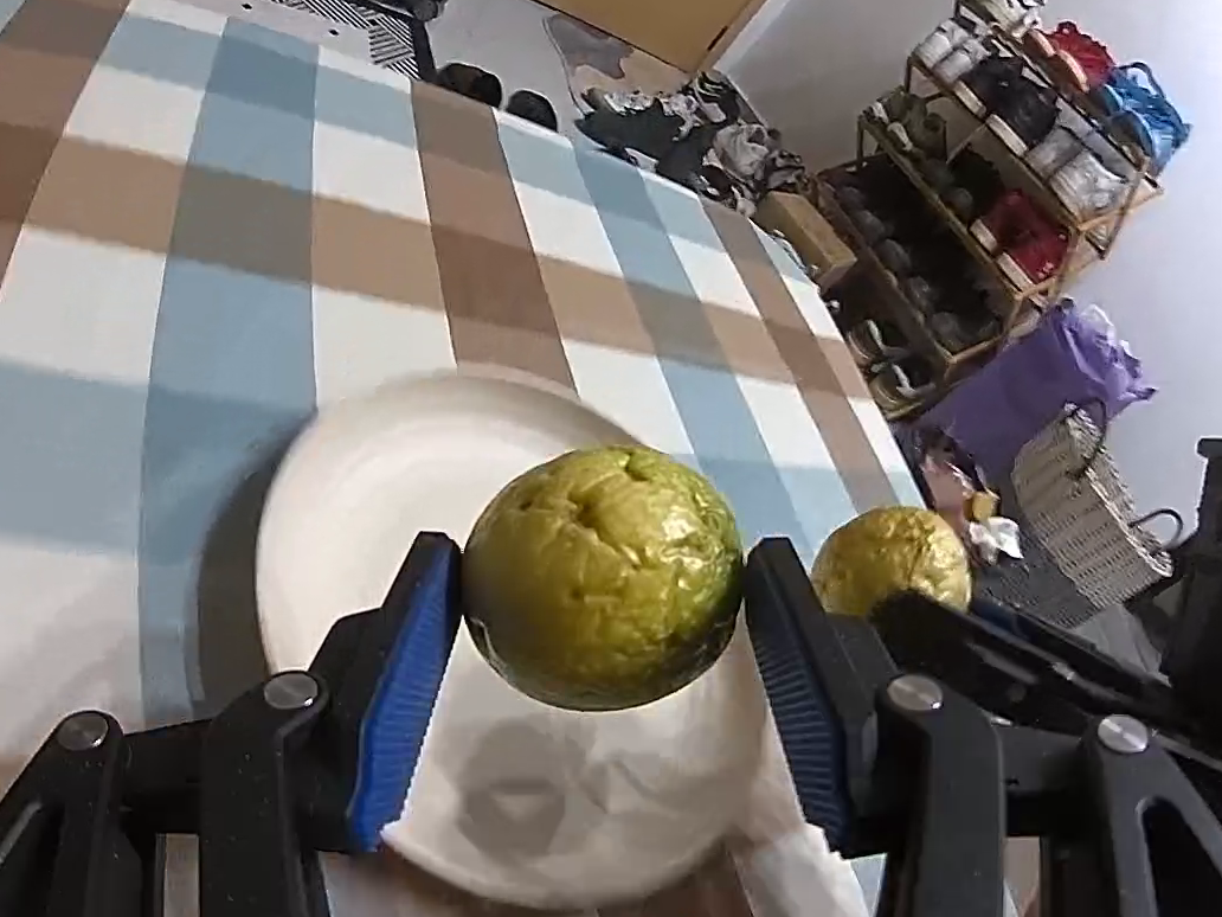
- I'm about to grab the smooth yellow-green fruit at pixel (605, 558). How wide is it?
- approx. 1.8 inches
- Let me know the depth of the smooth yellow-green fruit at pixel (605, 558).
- approx. 4.2 inches
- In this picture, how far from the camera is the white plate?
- approx. 8.0 inches
